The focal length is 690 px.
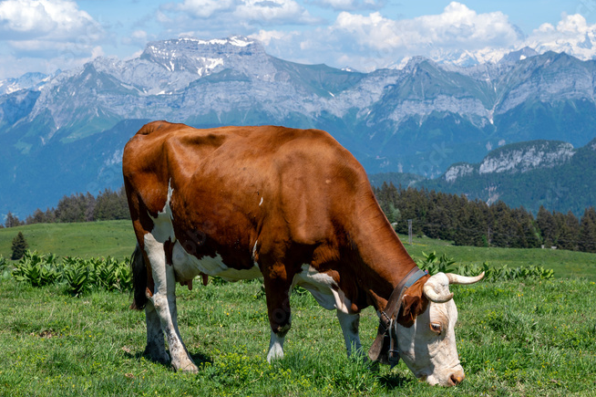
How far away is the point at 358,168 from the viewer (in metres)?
9.13

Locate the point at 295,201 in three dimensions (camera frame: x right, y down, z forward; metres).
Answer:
(-0.03, 0.04, 8.84)

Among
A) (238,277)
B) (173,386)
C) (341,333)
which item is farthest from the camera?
(341,333)

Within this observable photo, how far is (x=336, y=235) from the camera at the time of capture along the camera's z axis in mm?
8889

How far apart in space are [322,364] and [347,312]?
2.50 ft

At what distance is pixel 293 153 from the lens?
362 inches

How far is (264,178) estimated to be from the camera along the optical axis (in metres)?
9.19

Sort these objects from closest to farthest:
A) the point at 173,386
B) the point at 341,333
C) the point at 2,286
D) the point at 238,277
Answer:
the point at 173,386 < the point at 238,277 < the point at 341,333 < the point at 2,286

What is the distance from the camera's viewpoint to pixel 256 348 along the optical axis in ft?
37.6

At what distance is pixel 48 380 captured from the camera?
874 centimetres

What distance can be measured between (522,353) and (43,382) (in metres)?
6.79

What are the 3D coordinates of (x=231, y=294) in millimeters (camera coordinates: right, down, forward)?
(-1640, 2346, 16849)

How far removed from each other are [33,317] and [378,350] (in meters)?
8.02

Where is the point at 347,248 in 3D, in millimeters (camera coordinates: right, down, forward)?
(638, 646, 8868)

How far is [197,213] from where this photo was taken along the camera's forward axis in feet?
32.0

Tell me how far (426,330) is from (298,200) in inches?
89.3

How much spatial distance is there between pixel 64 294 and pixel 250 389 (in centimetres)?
1005

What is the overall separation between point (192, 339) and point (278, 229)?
4.41 metres

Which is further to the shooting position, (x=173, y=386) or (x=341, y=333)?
(x=341, y=333)

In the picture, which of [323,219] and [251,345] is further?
[251,345]

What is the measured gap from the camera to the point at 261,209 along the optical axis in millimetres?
9132

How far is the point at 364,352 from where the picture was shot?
29.6ft

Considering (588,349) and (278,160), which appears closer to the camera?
(278,160)
